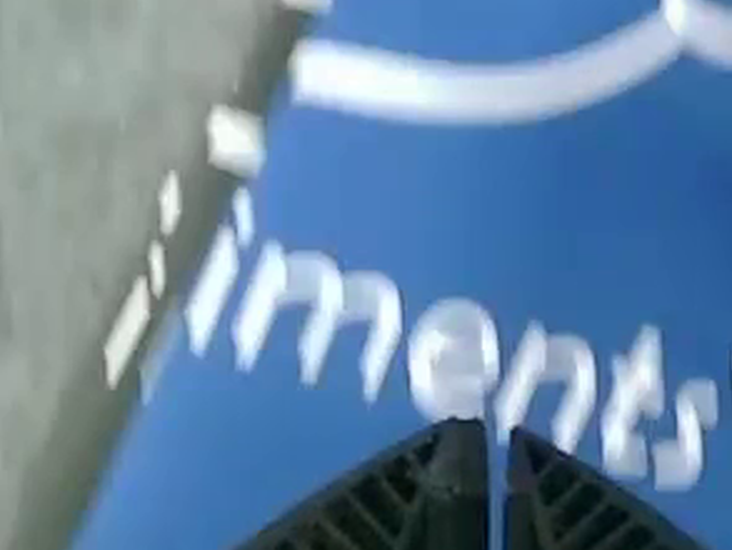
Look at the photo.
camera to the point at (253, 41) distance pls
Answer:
18.2 cm
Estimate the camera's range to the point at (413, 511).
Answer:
11.6 cm
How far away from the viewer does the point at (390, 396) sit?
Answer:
16.9 cm
